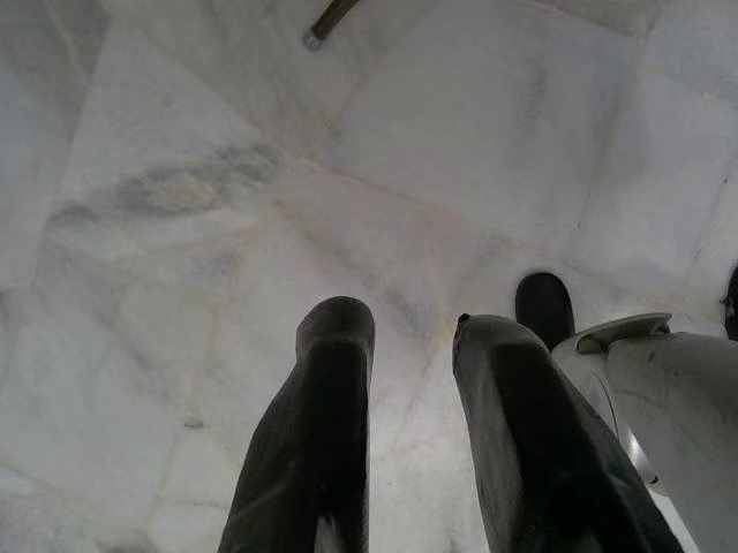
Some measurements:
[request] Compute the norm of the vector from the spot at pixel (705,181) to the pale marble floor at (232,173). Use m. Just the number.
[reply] 0.637
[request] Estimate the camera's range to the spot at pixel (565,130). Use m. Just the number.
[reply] 0.617
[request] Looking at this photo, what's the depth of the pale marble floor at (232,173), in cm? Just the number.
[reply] 68.7
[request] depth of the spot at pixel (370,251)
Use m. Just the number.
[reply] 0.664
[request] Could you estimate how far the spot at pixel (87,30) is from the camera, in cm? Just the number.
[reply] 71.1
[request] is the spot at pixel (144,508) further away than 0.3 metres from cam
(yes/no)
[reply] yes
